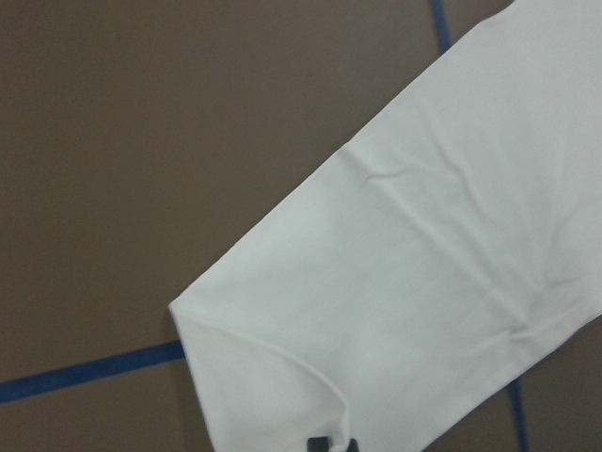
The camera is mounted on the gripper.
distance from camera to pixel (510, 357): 12.0 in.
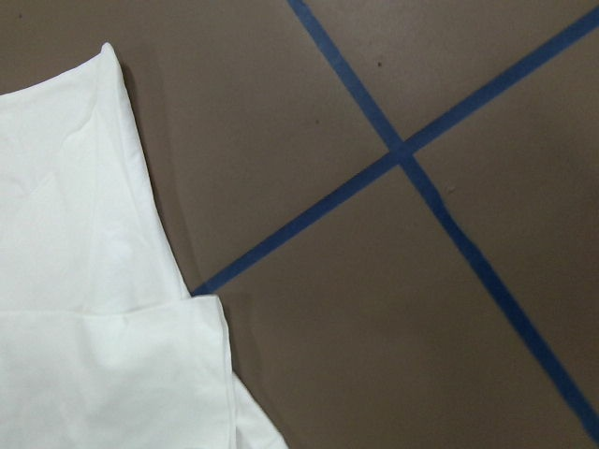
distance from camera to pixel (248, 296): 12.1 in.
